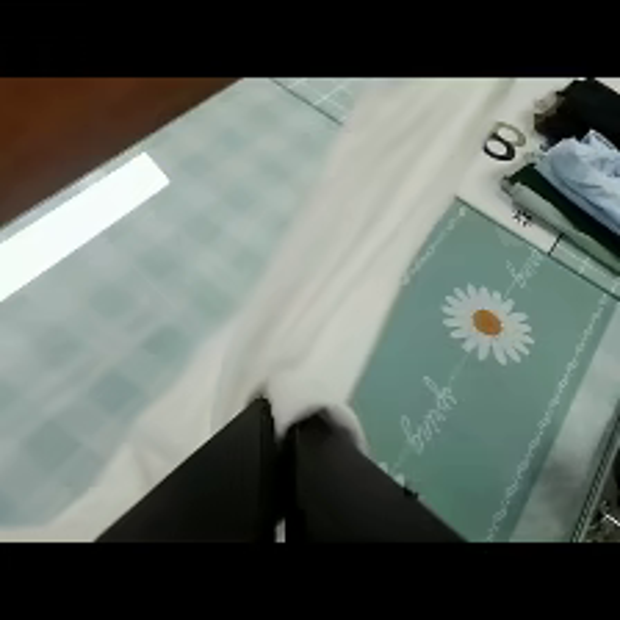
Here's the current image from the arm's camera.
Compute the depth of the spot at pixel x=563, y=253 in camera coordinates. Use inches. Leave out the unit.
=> 36.8
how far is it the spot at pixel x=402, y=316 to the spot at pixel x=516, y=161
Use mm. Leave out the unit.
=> 417
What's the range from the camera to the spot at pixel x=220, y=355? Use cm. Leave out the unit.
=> 70.1
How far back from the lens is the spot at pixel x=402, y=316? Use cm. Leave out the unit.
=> 79.3
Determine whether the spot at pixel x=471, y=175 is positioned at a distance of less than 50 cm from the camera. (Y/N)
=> N
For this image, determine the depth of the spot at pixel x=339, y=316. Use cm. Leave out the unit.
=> 77.0
